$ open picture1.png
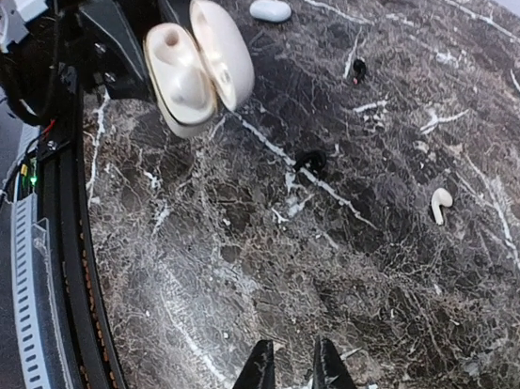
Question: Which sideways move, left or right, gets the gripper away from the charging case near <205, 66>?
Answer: Right

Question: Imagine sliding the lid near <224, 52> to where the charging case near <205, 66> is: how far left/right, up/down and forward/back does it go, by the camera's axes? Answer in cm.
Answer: Left: 1.0 cm, down: 0.2 cm, forward: 1.0 cm

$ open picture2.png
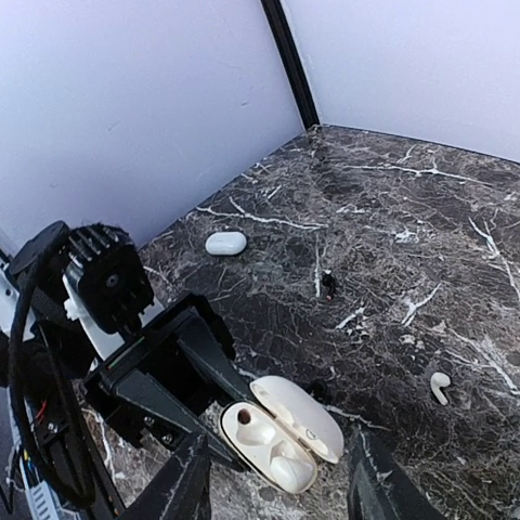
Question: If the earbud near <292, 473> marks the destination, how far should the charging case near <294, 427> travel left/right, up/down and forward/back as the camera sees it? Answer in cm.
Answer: Left: 0.1 cm, down: 1.7 cm, back: 1.3 cm

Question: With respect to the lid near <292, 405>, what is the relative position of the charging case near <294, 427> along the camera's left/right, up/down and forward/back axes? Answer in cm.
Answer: Right: 0.1 cm, down: 1.2 cm, forward: 0.2 cm

